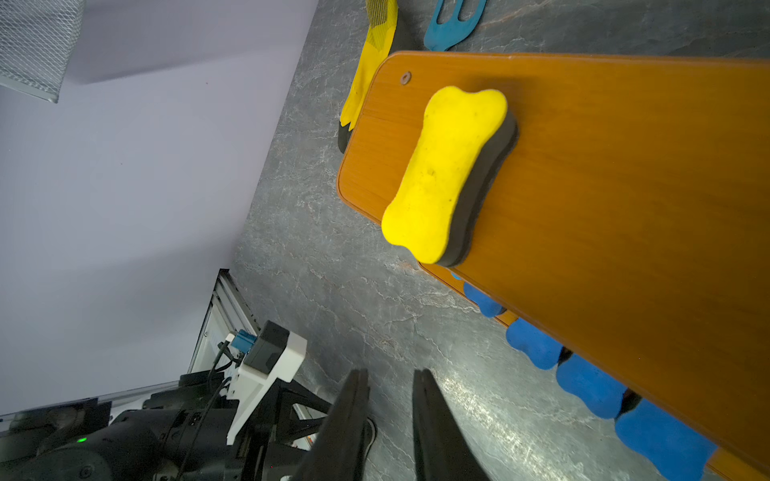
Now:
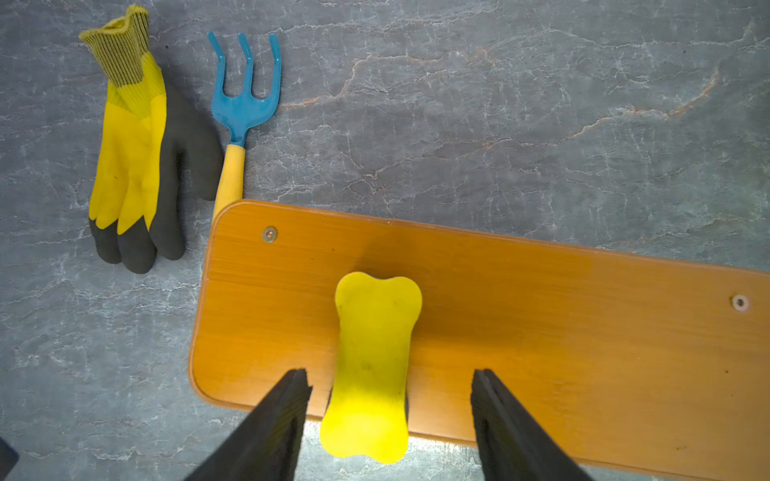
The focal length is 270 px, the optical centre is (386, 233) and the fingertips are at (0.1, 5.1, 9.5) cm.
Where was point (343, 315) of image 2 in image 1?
[427, 123]
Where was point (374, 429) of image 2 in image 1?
[421, 228]
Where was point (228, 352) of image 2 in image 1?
[358, 168]
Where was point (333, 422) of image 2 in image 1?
[391, 216]
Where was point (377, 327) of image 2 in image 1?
[451, 136]
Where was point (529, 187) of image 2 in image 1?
out of view
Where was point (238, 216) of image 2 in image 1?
[390, 66]
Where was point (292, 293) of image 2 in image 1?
[406, 127]
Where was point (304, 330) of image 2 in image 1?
[406, 160]
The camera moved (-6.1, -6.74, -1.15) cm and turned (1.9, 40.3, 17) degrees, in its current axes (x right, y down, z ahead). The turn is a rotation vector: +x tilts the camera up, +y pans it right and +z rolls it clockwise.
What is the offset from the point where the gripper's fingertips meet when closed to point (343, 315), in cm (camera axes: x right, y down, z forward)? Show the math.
Match in image 1: (427, 123)
Lens distortion: small
Without the rotation = (427, 123) rotated by (-1.9, -40.3, -17) degrees = (180, 136)
Shift in y = 136 − 315 = -179 px
Pixels from centre = 136 − 233 = -97 px
Depth = (focal length × move down − pixels from centre × move ahead) / shift = (270 × (-6.74) − (-97) × (-1.15)) / (-179) = (-1819.8 − 111.55) / (-179) = -1931.35 / (-179) = 10.8 cm
Right of the camera ≈ -1.7 cm
Down from the camera ≈ 3.0 cm
From the fingertips = (right, down, depth) − fingertips = (-1.7, 3.0, 10.8) − (0.1, 5.1, 9.5) = (-1.8, -2.1, 1.3) cm
Between the fingers? no
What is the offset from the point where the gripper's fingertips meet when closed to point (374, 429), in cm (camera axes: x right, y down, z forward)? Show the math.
Match in image 1: (421, 228)
Lens distortion: small, but non-square pixels can throw off triangulation
Depth ≈ 11.3 cm
Right of the camera ≈ -0.5 cm
Down from the camera ≈ 7.6 cm
From the fingertips = (right, down, depth) − fingertips = (-0.5, 7.6, 11.3) − (0.1, 5.1, 9.5) = (-0.6, 2.5, 1.8) cm
Between the fingers? no
